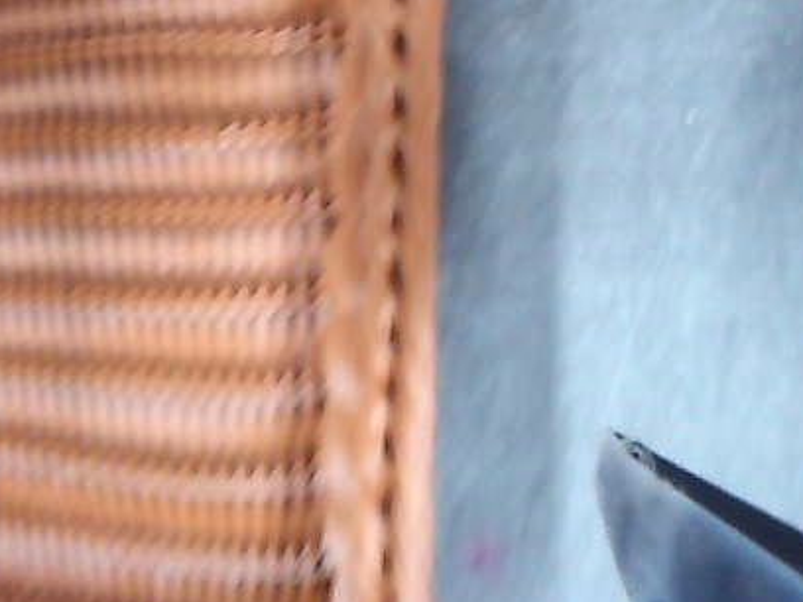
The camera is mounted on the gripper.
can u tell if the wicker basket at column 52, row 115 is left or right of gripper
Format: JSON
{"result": "left"}
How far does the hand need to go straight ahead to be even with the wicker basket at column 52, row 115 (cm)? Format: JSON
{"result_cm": 13.8}
